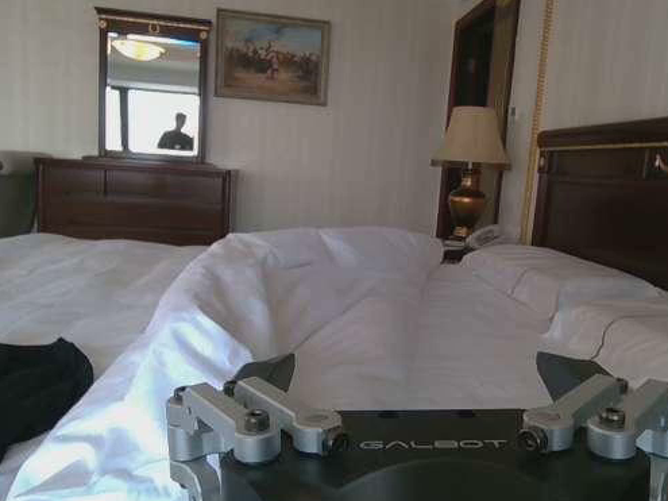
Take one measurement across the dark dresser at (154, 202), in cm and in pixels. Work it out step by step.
Physical span ≈ 114.7 cm
Opposite edges: (39, 195), (233, 207)
Span in pixels = sqrt((233 - 39)^2 + (207 - 195)^2) = 194 px
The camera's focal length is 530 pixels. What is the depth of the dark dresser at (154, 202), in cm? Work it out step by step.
Distance from the camera = focal length * physical span / span in pixels = 530 * 114.7 / 194 = 313.4 cm
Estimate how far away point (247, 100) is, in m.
3.811
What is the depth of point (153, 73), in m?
3.632
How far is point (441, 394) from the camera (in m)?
0.944
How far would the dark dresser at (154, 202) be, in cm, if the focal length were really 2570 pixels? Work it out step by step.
Distance from the camera = focal length * physical span / span in pixels = 2570 * 114.7 / 194 = 1519.5 cm
